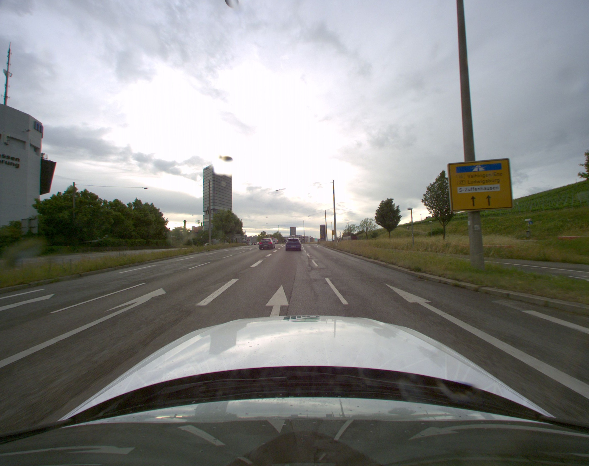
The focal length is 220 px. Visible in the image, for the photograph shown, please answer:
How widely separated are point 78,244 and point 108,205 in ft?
47.6

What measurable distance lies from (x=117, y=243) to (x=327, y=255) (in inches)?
1872

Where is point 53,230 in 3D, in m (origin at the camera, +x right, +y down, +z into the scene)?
(-35.00, -0.13, 31.45)

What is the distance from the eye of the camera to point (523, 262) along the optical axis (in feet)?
31.7

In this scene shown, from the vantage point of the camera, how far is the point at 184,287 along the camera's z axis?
263 inches

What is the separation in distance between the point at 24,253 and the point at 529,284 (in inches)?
1716

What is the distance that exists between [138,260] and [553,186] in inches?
835

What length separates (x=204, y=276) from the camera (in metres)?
8.50

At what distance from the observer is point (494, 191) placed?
26.0 feet

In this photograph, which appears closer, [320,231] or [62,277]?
[62,277]

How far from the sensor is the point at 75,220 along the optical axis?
35.7 m

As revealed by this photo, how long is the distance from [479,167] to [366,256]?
7.51 metres

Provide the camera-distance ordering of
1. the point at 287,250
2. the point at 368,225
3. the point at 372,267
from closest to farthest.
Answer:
the point at 372,267, the point at 287,250, the point at 368,225

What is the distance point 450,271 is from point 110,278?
12.9 m

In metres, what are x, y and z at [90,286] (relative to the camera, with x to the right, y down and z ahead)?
(-7.16, 1.84, 7.58)

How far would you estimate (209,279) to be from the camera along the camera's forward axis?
7.77m

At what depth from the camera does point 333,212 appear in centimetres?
3882

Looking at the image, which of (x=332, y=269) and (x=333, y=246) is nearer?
(x=332, y=269)

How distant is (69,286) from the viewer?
7.67m

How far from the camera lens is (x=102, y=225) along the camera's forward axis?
1608 inches

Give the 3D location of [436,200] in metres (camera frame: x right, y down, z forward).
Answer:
(5.29, -1.19, 8.47)

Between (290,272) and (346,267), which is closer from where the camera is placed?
(290,272)

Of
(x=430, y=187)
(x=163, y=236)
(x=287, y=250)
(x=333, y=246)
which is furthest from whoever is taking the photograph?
(x=163, y=236)
